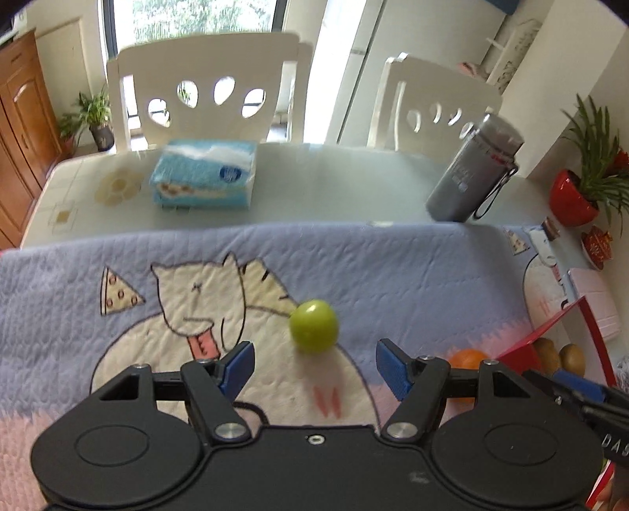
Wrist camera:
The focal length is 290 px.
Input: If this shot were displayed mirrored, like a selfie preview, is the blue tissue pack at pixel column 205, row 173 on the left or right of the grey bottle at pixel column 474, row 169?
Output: right
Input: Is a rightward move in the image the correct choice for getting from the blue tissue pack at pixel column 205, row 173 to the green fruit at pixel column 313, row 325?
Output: yes
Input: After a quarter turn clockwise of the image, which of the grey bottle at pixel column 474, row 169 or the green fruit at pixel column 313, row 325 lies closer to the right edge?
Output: the grey bottle
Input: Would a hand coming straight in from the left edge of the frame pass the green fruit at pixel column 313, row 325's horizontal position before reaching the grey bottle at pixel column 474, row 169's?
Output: yes
